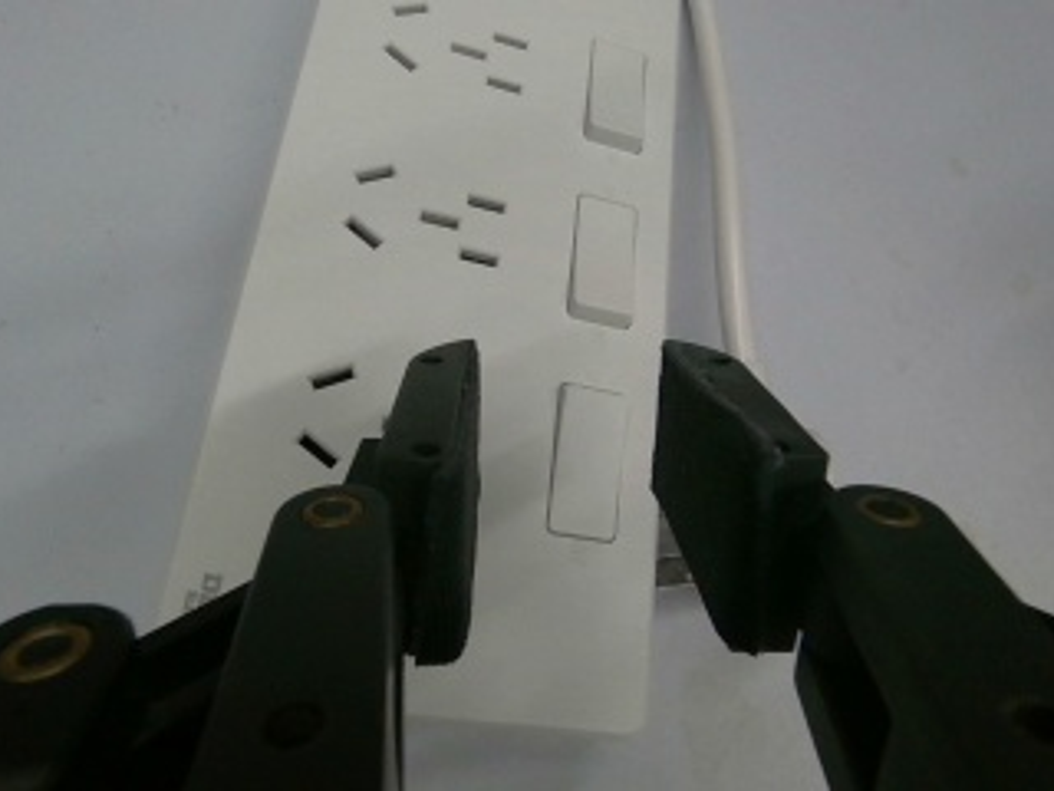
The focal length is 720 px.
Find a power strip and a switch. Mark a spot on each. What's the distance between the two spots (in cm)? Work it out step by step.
Power strip: pixel (469, 205), depth ≈ 14.8 cm
Switch: pixel (584, 476), depth ≈ 13.6 cm
Offset across the image ≈ 5.9 cm
Depth offset = 14.8 − 13.6 = 1.2 cm
Distance = √(offset across the image² + depth offset²) = √(5.9² + 1.2²) = 6.0 cm
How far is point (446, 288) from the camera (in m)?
0.141
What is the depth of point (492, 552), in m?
0.128
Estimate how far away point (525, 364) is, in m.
0.140
